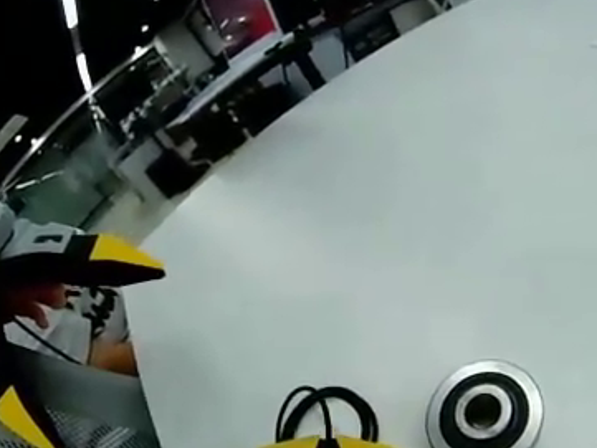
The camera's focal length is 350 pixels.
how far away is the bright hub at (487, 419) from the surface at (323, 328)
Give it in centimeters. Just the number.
10.7
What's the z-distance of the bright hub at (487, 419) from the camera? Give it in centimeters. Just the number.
9.0
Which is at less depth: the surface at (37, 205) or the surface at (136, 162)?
surface at (136, 162)
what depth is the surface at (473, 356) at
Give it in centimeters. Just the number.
12.6
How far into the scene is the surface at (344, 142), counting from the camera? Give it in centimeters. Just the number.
36.3
